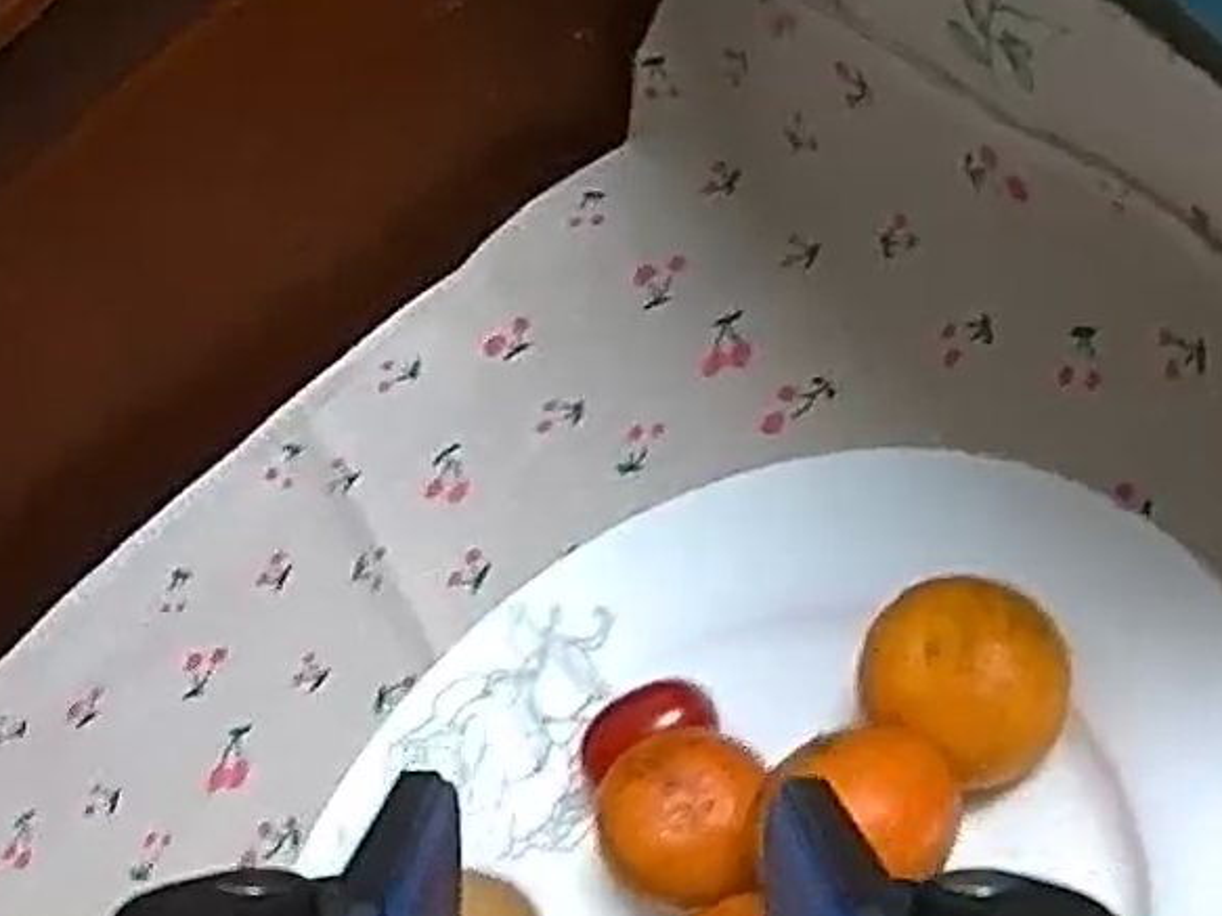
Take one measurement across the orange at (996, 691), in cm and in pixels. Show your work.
Physical size ≈ 3.3 cm
Endpoints: (884, 610), (1057, 735)
Size in the image = √((1057 - 884)² + (735 - 610)²) = 213 px
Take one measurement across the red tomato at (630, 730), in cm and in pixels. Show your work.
Physical size ≈ 2.5 cm
Endpoints: (579, 755), (705, 694)
Size in the image = √((705 - 579)² + (755 - 694)²) = 140 px
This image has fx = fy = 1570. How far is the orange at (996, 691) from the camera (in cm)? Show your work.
Depth = focal length × physical size / size in the image = 1570 × 3.3 / 213 = 24.3 cm
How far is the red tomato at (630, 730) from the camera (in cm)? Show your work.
Depth = focal length × physical size / size in the image = 1570 × 2.5 / 140 = 28.0 cm
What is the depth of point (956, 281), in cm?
31.6
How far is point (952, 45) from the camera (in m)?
0.28
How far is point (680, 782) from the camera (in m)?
0.25
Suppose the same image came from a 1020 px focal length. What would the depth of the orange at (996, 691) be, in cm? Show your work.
Depth = focal length × physical size / size in the image = 1020 × 3.3 / 213 = 15.8 cm
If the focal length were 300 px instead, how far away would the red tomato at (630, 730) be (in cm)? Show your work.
Depth = focal length × physical size / size in the image = 300 × 2.5 / 140 = 5.4 cm
